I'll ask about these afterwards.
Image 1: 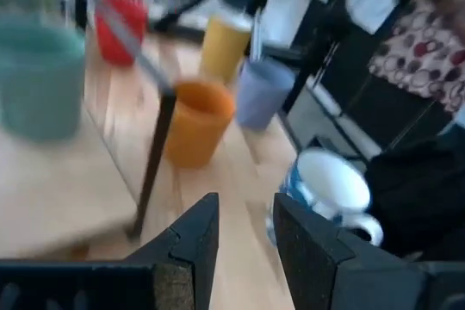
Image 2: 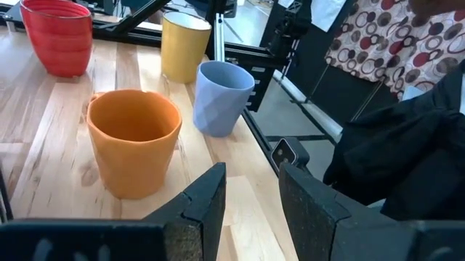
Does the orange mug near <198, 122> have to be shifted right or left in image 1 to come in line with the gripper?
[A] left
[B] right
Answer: [B]
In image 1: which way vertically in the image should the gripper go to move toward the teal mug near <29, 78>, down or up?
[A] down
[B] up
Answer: [B]
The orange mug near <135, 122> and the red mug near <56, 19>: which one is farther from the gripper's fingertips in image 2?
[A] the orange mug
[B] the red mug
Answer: [B]
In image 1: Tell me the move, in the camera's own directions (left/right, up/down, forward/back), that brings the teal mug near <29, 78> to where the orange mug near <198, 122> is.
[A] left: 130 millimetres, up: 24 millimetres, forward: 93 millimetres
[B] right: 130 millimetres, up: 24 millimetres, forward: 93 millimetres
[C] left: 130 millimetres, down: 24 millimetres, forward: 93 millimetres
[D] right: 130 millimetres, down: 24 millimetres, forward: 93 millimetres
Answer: [D]
